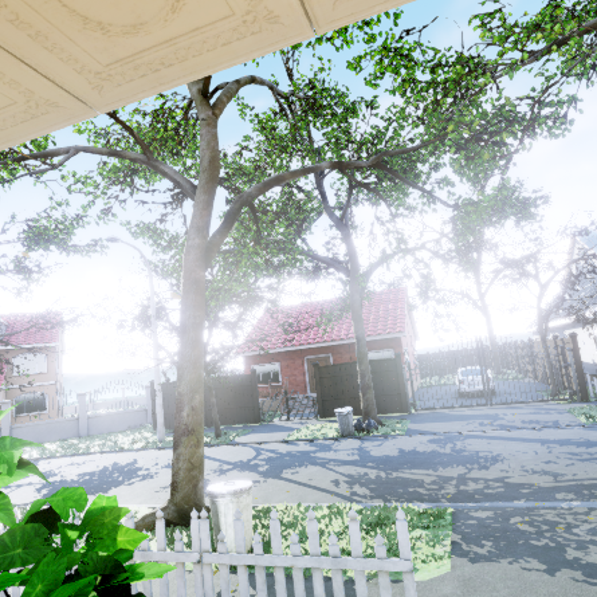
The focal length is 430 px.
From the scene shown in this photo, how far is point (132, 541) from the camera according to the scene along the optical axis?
7.78 ft

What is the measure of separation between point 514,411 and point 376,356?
30.9 ft

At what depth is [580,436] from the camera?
36.7 feet

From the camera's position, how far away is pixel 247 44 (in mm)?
1618

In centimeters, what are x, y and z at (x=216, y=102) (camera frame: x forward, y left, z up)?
(968, 181, 432)

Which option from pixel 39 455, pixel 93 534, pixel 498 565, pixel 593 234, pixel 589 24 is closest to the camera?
pixel 93 534

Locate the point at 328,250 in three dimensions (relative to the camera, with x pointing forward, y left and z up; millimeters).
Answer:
(23505, -1633, 2575)

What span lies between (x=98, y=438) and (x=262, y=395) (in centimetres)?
896

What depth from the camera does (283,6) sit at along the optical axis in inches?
57.7

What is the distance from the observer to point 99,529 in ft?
7.42

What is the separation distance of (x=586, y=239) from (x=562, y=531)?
28.3m

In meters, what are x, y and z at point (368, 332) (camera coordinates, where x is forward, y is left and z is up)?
(24.47, -4.01, -1.98)

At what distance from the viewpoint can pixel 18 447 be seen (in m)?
2.84

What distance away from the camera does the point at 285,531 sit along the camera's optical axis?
251 inches

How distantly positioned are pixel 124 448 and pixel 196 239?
43.9 feet

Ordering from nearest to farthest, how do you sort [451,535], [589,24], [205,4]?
[205,4] → [451,535] → [589,24]

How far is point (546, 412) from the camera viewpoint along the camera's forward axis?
14903 mm

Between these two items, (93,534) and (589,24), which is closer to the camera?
(93,534)

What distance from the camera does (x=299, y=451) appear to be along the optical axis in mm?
13473

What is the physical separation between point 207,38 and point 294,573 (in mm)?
4039

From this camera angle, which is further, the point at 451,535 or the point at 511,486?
the point at 511,486

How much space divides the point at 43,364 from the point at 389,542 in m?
34.4

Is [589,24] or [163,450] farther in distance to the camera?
[163,450]
